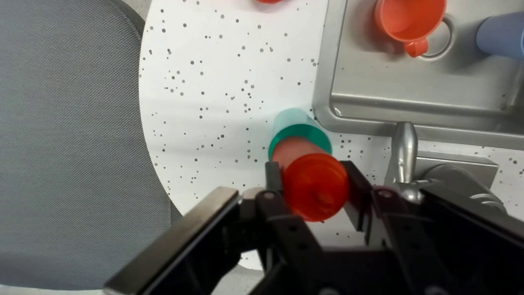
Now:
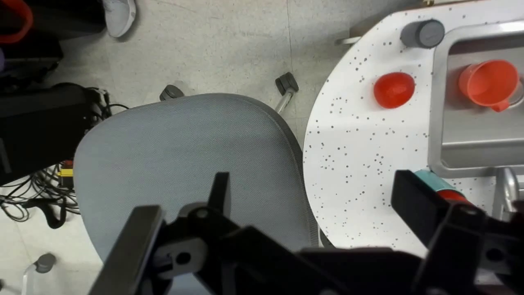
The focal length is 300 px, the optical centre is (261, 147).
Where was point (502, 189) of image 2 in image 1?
[397, 152]
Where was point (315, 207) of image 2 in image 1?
[154, 149]
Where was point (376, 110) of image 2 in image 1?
[250, 9]
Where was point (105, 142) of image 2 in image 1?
out of view
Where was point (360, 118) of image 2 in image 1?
[227, 19]
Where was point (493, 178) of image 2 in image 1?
[390, 139]
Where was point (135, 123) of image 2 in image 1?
out of view
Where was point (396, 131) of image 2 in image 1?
[274, 49]
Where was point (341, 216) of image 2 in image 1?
[189, 167]
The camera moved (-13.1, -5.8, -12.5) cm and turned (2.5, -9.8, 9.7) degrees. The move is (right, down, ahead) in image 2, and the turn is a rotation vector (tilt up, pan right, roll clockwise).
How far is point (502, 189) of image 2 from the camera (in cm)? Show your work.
Match in image 1: (397, 152)
Lens distortion: small
With the camera's turn undone = (397, 152) rotated by (-2.5, 9.8, -9.7) degrees = (464, 136)
Disparity in y = 136 - 189 = -53 px
Pixels from centre = 136 - 147 = -11 px
Depth = (focal length * move down - pixels from centre * move ahead) / disparity = (300 * (-5.8) - (-11) * (-12.5)) / (-53) = (-1740 - 137.5) / (-53) = -1877.5 / (-53) = 35.4 cm
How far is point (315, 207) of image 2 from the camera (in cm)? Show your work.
Match in image 1: (154, 149)
Lens distortion: small
With the camera's turn undone = (154, 149) rotated by (-2.5, 9.8, -9.7) degrees = (211, 175)
Disparity in x = 211 - 315 = -104 px
Pixels from centre = 211 - 261 = -50 px
Depth = (focal length * move right - pixels from centre * move ahead) / disparity = (300 * (-13.1) - (-50) * (-12.5)) / (-104) = (-3930 - 625) / (-104) = -4555 / (-104) = 43.8 cm
